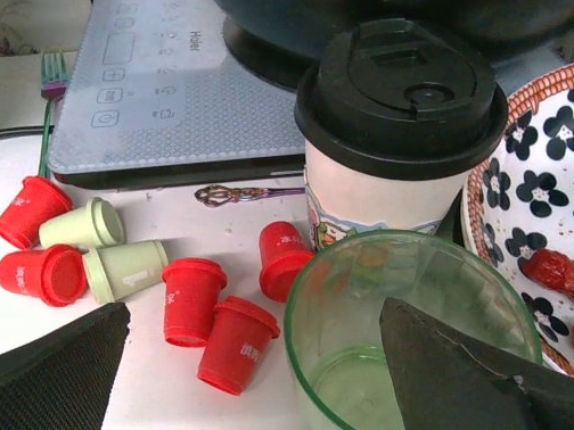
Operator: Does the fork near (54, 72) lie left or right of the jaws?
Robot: left
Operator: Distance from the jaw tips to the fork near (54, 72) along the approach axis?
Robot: 30.7 centimetres
